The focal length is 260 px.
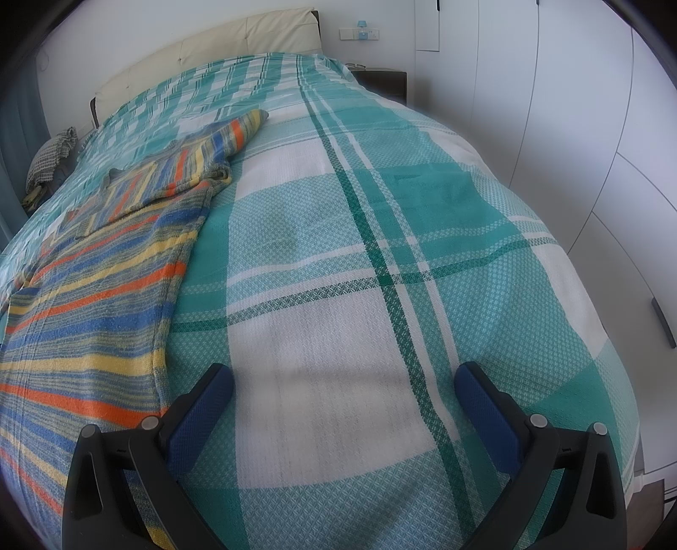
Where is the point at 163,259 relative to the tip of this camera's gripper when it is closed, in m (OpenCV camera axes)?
(-0.110, -0.055, 0.003)

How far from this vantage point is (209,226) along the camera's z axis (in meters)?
0.153

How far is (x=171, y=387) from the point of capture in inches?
3.60

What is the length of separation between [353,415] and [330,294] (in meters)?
0.052

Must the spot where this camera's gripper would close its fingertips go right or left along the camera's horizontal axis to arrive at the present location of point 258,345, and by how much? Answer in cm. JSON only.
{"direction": "left", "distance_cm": 3.5}

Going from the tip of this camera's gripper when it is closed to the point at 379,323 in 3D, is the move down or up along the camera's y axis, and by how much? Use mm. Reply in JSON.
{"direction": "up", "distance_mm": 23}

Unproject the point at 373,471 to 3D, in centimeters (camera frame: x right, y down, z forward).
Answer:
(1.0, 6.0, 7.0)

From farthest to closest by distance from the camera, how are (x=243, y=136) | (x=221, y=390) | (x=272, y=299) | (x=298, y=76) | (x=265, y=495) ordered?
(x=298, y=76) > (x=243, y=136) > (x=272, y=299) > (x=221, y=390) > (x=265, y=495)

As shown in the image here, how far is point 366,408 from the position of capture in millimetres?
84

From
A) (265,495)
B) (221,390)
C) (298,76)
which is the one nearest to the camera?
(265,495)

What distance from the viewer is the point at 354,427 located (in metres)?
0.080

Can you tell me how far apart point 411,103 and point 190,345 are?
2.008 metres

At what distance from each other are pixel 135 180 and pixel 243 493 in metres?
0.373

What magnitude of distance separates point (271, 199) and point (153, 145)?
0.424 metres

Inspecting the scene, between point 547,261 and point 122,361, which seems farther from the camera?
point 547,261

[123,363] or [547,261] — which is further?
[547,261]

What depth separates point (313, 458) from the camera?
0.239ft

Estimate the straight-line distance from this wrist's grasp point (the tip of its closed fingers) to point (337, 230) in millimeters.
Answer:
68

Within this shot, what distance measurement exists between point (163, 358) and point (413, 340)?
4.39 inches

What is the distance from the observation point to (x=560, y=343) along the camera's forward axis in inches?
3.34

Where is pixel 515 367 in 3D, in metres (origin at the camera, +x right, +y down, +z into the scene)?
(0.072, 0.032, 0.086)

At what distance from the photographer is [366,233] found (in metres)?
0.132

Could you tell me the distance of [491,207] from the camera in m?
0.146

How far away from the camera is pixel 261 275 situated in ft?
0.404

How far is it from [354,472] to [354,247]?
9.9 cm

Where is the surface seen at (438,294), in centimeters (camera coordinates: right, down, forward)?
(4.3, 0.2, 11.0)

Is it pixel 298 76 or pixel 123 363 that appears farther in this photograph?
pixel 298 76
